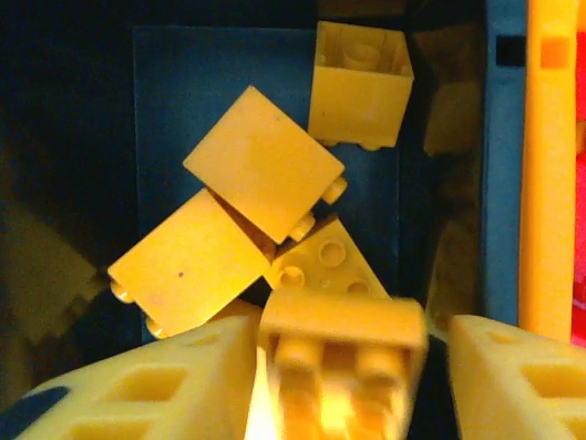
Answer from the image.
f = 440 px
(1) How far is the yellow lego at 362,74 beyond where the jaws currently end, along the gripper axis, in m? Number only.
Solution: 0.068
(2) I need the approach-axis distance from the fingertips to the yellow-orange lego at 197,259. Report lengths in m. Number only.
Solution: 0.039
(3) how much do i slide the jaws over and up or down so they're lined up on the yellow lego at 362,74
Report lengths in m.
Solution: 0.004 to the right / 0.041 up
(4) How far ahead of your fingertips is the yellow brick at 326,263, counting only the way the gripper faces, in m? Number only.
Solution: 0.051
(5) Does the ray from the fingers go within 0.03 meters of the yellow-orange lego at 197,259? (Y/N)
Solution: N
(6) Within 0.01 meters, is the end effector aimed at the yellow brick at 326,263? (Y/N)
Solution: N
